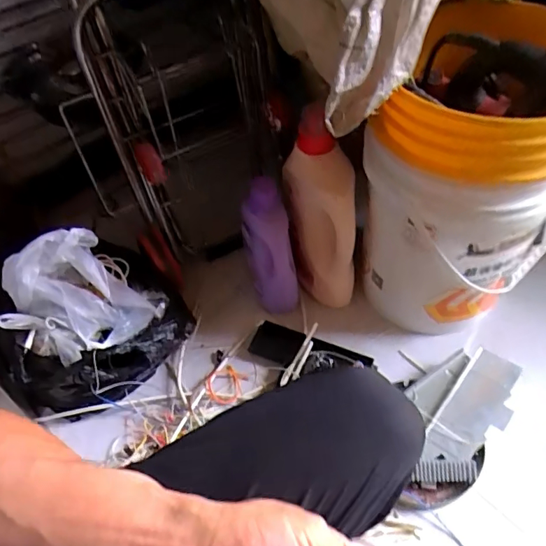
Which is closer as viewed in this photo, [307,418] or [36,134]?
[307,418]

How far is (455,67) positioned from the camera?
2.321 feet

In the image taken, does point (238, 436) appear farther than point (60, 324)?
No

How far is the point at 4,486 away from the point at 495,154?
599 millimetres

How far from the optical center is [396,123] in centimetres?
64.5

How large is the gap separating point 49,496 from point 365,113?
19.93 inches

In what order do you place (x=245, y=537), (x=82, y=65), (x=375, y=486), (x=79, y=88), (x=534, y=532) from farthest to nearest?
1. (x=79, y=88)
2. (x=82, y=65)
3. (x=534, y=532)
4. (x=375, y=486)
5. (x=245, y=537)

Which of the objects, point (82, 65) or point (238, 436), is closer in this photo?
point (238, 436)

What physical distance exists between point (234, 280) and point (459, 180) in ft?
1.66

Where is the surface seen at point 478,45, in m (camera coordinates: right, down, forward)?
(0.266, -0.294, 0.663)

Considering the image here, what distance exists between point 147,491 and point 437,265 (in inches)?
23.37

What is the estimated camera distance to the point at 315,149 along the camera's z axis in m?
0.80

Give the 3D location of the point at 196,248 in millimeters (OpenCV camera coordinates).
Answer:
(-168, -52, 1085)

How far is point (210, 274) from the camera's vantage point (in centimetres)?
103.4

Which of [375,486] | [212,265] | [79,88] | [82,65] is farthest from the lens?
[212,265]

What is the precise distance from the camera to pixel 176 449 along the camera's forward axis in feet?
1.41

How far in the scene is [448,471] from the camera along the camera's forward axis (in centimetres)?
74.0

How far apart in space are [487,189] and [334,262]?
0.33 m

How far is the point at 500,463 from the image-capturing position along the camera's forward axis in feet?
2.43

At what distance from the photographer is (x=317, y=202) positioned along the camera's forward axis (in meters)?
0.83

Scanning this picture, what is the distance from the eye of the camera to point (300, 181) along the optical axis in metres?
0.83

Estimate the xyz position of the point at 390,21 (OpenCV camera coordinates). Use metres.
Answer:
(0.127, -0.272, 0.553)

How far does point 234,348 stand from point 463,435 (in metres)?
0.42
